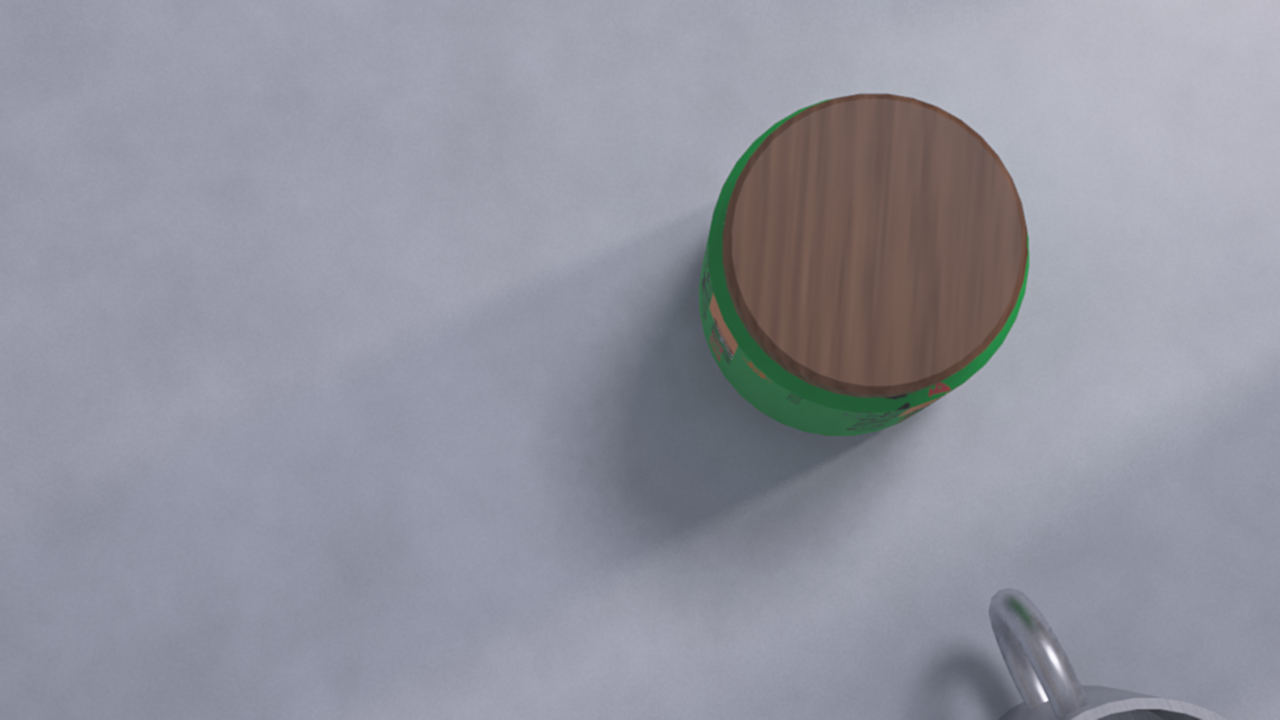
Say whether the jar at (862,263) is located less than 0.3 m from the camera that shot this. no
Which is at less depth: the point at (839,373) or the point at (864,86)? point at (839,373)
What's the depth of the point at (781,277) in this frame (metres)? Just the number. 0.609
Let me know the depth of the mug at (1062,676). (Unit: metres) Just the number. 0.640
How much farther into the scene does the point at (698,294) lie than the point at (893,347) (metres)? Just the number. 0.121
How far off is the point at (969,387) from whoever took this picture (metres)? Just the number. 0.725
